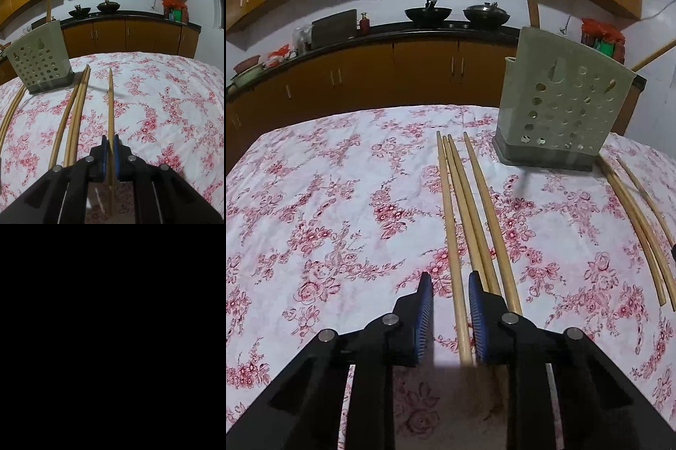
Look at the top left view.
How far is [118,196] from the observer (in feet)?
0.289

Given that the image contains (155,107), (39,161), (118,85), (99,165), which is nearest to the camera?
(99,165)

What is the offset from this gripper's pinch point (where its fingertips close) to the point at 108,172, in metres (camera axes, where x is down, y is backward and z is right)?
(0.032, 0.024, -0.002)

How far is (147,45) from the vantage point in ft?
3.752

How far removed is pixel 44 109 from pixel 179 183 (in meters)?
0.222

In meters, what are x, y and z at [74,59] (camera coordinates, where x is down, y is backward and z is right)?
(-0.176, -0.306, -0.125)

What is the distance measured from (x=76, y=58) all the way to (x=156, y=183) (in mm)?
370

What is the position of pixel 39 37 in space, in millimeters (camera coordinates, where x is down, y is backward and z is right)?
(-129, -114, -124)

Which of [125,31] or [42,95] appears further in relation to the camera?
[125,31]

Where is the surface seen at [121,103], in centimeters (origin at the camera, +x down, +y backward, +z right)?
(-1.4, -17.1, 1.6)

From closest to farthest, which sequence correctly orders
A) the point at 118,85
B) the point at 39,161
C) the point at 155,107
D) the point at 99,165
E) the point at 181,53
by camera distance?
the point at 99,165 → the point at 39,161 → the point at 155,107 → the point at 118,85 → the point at 181,53

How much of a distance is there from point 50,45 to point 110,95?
0.475ft

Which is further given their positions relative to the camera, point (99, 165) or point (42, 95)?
point (42, 95)

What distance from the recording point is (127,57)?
28.2 centimetres

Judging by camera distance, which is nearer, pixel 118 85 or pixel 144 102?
pixel 144 102

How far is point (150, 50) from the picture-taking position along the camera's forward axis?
1.191 metres

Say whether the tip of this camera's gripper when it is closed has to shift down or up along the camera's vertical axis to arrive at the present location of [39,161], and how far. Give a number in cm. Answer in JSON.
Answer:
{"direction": "down", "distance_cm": 3.4}

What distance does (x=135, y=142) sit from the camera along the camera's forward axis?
0.421ft

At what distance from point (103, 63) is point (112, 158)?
239mm

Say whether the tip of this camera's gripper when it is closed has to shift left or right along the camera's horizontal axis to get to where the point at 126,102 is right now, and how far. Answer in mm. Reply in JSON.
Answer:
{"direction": "right", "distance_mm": 24}

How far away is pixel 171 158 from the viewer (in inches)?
4.26

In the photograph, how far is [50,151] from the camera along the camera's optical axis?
0.124 m

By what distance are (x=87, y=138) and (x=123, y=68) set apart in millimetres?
186

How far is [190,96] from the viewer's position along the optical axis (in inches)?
6.82

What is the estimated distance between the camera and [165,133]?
13.1 cm

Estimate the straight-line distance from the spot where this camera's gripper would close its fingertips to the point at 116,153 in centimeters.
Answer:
4.1

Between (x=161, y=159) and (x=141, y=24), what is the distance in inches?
55.05
